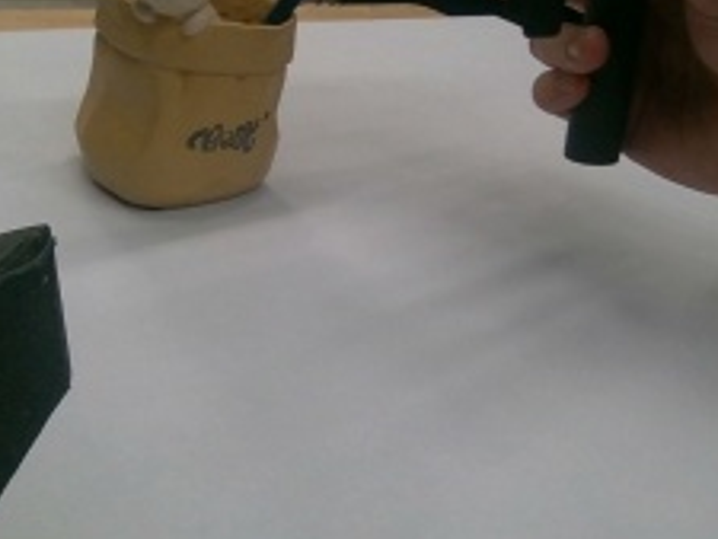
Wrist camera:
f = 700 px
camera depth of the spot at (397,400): 0.221 meters.
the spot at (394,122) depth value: 0.420 meters.
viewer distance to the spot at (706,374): 0.275 meters.
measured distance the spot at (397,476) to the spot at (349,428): 0.020 meters.
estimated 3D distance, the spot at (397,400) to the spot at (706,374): 0.135 meters.
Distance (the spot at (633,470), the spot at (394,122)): 0.259 meters.
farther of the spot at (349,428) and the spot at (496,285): The spot at (496,285).
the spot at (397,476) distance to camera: 0.196 meters.
